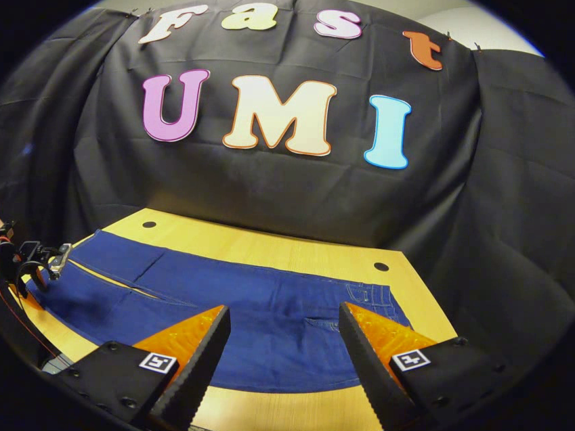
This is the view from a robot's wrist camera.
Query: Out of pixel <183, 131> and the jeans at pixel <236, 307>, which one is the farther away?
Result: pixel <183, 131>
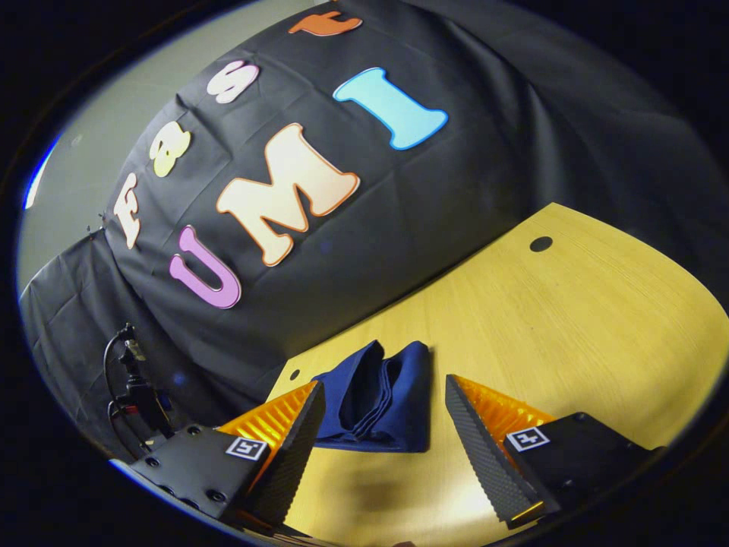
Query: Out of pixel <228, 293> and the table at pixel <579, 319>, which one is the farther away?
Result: pixel <228, 293>
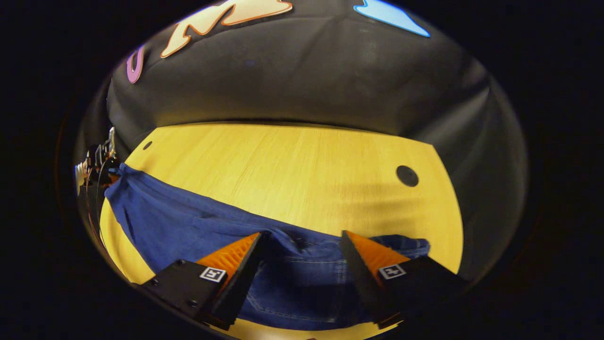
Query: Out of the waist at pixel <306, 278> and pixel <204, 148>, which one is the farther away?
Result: pixel <204, 148>
